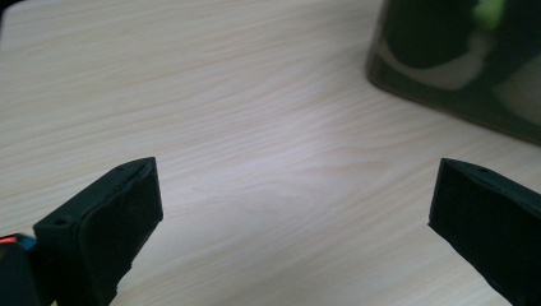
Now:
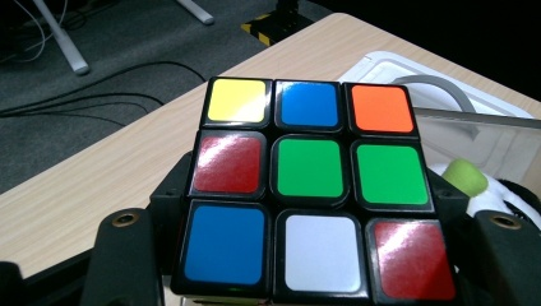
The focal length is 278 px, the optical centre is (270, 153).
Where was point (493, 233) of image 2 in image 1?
on the gripper
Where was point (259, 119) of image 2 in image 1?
out of view
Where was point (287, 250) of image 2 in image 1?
out of view
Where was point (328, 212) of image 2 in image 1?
moved
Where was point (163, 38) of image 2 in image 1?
out of view
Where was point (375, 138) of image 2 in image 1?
moved
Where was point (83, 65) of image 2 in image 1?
out of view
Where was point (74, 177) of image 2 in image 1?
out of view
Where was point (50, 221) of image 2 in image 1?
out of view
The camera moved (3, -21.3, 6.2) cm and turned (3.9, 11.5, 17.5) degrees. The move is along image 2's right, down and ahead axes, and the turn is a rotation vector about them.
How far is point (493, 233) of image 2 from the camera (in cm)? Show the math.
In image 1: it moves with the camera, so can't triangulate
Depth by eye ≈ 5.8 cm
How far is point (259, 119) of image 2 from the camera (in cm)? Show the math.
In image 1: out of view, so can't triangulate
Depth by eye ≈ 8.0 cm
